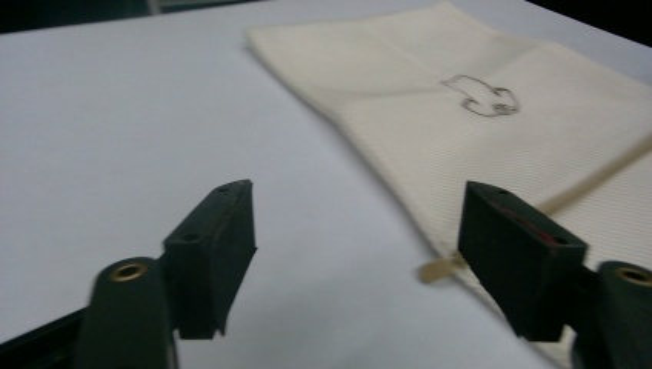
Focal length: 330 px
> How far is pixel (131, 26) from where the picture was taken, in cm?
33.1
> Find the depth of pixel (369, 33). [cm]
36.1
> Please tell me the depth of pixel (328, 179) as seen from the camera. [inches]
8.4
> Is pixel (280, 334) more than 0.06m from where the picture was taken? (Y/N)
Y
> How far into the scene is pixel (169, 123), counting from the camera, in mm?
235
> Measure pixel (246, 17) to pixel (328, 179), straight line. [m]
0.259
